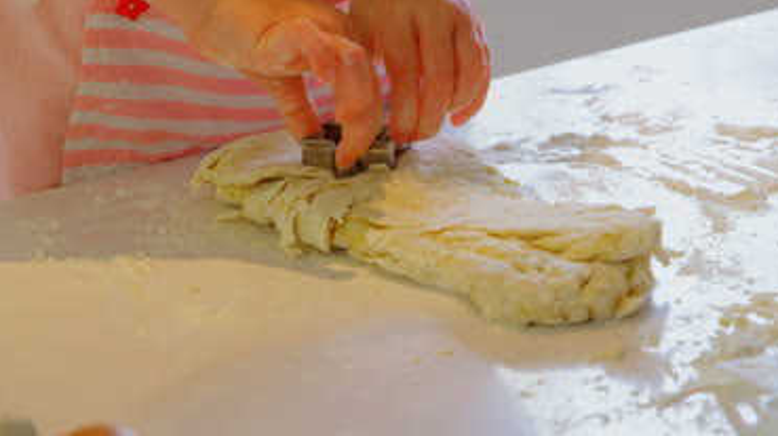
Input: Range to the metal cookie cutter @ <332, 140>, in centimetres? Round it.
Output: 101 cm
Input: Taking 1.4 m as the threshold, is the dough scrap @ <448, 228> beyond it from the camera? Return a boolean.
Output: false
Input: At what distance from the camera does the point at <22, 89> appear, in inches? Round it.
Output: 44 in
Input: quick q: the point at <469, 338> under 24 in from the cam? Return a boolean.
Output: false
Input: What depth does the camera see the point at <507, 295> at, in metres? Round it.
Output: 0.86 m
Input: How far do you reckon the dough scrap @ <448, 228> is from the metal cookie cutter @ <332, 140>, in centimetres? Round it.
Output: 12 cm
